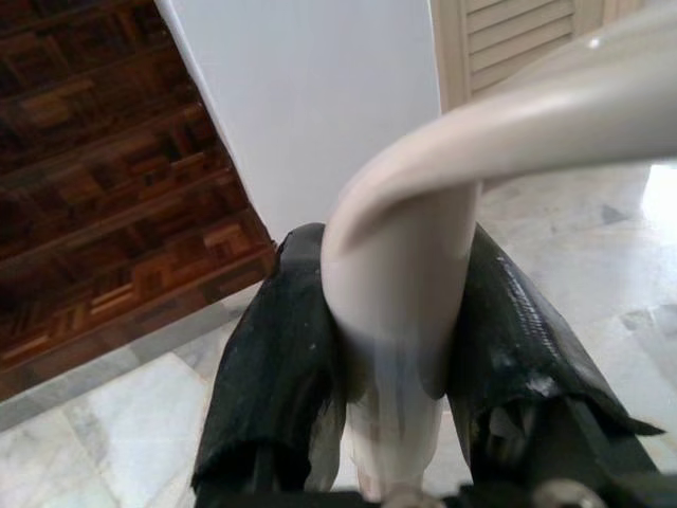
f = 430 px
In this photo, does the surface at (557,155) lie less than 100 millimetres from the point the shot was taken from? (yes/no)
Yes.
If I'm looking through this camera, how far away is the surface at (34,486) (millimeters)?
909 millimetres.
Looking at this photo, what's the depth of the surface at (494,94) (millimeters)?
69 millimetres.
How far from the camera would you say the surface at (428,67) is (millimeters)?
996 millimetres.
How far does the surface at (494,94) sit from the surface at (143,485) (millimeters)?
1005 millimetres.
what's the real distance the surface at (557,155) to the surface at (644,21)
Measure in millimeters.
23 millimetres.
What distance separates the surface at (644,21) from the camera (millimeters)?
62 millimetres.
